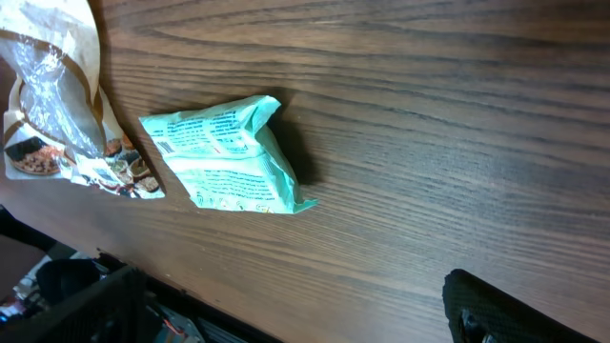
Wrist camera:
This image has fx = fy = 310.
Q: If you had to nudge the barcode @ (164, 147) into the gripper's reach, which direction, right or left, in the camera frame would you nudge it?
A: right
Q: Suppose a grasp at the current spot misses the teal packet @ (214, 141). Seen from the camera, which side of the teal packet @ (214, 141) did the empty grasp land on, left or right?
A: right
Q: Suppose a toy car drives from the barcode straight to the photo's left side. Does it have to cross the middle of the photo?
A: no
